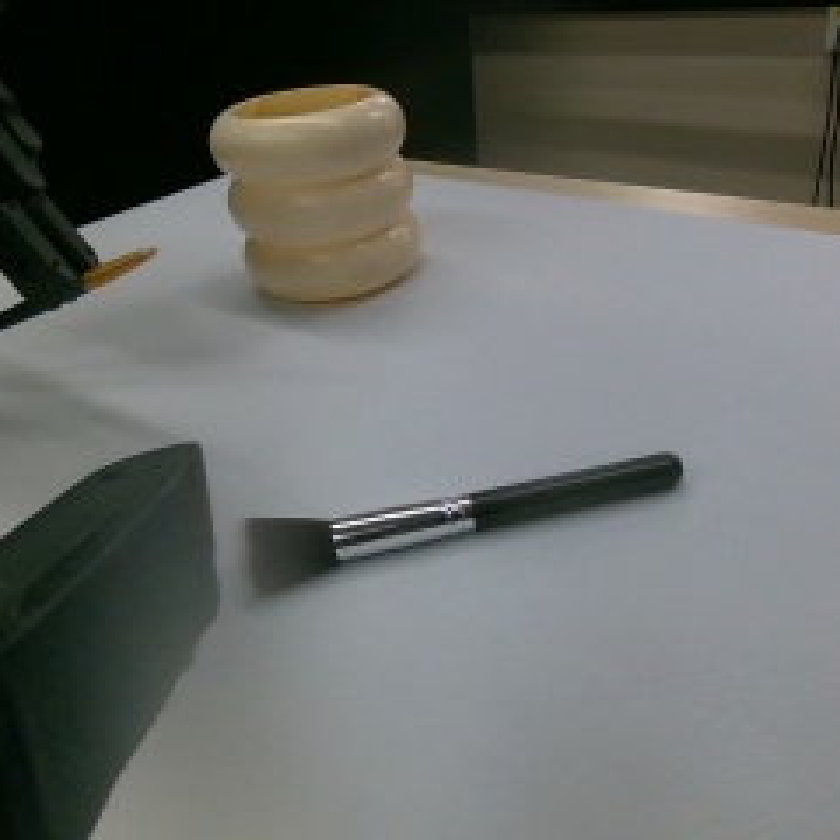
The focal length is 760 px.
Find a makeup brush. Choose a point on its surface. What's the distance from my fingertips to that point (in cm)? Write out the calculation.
Where the fingertips would meet: at (570, 463), depth ≈ 11.2 cm
Makeup brush: at (302, 547), depth ≈ 24.6 cm
Ahead = object depth - fingertip depth = 24.6 - 11.2 = 13.4 cm
Right of the fingertips ≈ -7.6 cm
Down from the fingertips ≈ 3.5 cm
Straight-line distance = sqrt(ahead^2 + right^2 + down^2) = sqrt(13.4^2 + (-7.6)^2 + 3.5^2) = 15.8 cm
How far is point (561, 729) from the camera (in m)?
0.19
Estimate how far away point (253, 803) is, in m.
0.18
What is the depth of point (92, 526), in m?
0.07
